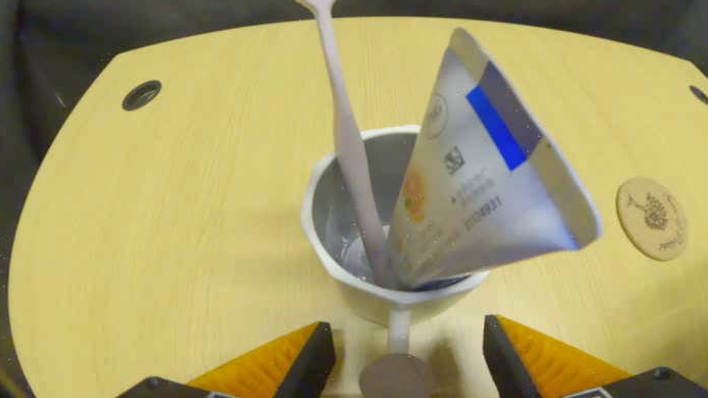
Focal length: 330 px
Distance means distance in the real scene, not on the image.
The estimated distance from the spot at pixel (593, 9) to the spot at pixel (119, 189) is 74.7 cm.
The photo places the spot at pixel (549, 293) at a depth of 18.2 cm.
Measured from the camera, the closer of the spot at pixel (564, 298) and the spot at pixel (278, 135) is the spot at pixel (564, 298).
The spot at pixel (622, 102) appears at a camera distance of 29.2 cm.
The range from the camera to the spot at pixel (593, 9) is 36.6 cm.
The depth of the spot at pixel (119, 189) is 25.6 cm.
From the lens, the spot at pixel (570, 270) is about 18.8 cm away.
